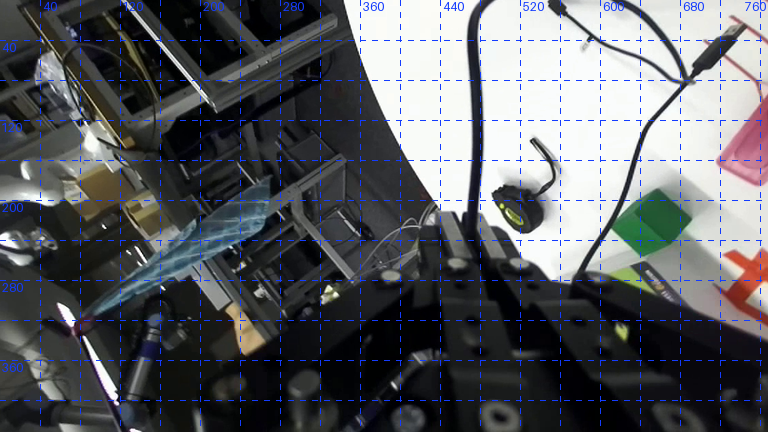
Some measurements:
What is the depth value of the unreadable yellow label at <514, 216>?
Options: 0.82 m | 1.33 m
0.82 m
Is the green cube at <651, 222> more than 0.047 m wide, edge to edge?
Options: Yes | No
Yes
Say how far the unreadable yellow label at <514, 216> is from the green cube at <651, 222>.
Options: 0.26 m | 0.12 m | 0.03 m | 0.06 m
0.26 m
